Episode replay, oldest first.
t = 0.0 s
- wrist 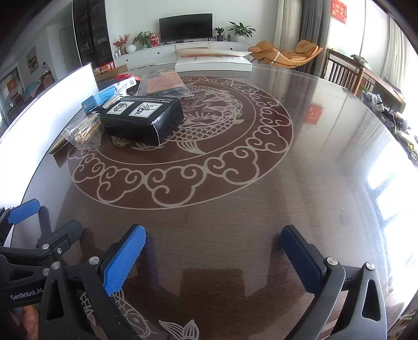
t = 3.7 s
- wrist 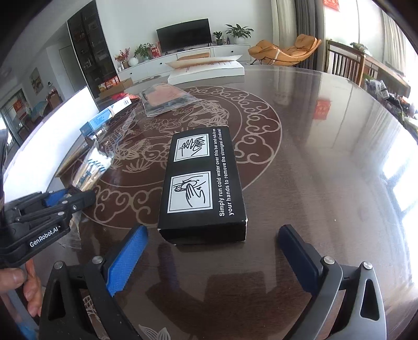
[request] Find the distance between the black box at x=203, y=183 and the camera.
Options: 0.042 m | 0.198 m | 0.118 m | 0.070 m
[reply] 0.118 m
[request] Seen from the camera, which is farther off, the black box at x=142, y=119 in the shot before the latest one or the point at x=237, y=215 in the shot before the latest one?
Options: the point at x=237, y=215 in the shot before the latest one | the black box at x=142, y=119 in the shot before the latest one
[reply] the black box at x=142, y=119 in the shot before the latest one
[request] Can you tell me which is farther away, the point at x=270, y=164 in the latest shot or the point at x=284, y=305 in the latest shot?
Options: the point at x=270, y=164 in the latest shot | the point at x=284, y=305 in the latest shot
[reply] the point at x=270, y=164 in the latest shot
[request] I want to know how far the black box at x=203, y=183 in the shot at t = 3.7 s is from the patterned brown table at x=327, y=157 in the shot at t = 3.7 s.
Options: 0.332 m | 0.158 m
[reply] 0.158 m
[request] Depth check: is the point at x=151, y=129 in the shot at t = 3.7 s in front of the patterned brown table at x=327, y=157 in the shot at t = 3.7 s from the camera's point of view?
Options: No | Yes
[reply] No
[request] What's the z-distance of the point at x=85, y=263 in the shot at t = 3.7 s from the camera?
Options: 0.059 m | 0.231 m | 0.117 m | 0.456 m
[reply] 0.117 m
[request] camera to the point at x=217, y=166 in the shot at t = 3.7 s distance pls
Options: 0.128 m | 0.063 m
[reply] 0.128 m
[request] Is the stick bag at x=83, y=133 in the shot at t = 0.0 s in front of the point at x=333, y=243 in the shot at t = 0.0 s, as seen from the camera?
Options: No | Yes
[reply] No
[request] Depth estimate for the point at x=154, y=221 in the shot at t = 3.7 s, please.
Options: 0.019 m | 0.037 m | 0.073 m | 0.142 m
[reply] 0.142 m
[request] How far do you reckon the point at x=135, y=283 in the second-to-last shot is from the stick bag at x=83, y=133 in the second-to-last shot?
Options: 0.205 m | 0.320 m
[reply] 0.205 m
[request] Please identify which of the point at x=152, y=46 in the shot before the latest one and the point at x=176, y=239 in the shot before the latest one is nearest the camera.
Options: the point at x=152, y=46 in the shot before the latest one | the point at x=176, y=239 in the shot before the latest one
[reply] the point at x=176, y=239 in the shot before the latest one
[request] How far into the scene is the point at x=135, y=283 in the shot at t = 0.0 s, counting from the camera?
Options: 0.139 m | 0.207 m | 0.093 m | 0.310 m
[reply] 0.093 m
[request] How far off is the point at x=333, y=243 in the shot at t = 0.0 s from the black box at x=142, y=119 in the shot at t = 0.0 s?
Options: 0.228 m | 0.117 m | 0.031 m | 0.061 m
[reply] 0.228 m
